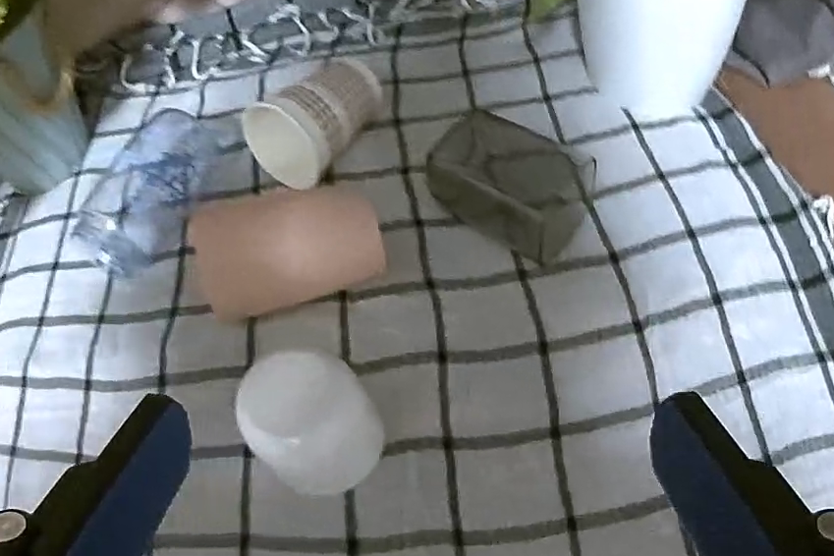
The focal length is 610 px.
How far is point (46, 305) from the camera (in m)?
0.41
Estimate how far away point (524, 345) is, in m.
0.35
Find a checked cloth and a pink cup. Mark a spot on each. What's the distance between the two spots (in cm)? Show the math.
Checked cloth: pixel (509, 537), depth: about 27.7 cm
Pink cup: pixel (288, 250), depth: about 34.1 cm
Offset across the image: about 18.8 cm
Depth offset = 34.1 - 27.7 = 6.4 cm
Distance = sqrt(offset across the image^2 + depth offset^2) = sqrt(18.8^2 + 6.4^2) = 19.9 cm
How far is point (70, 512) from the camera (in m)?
0.07
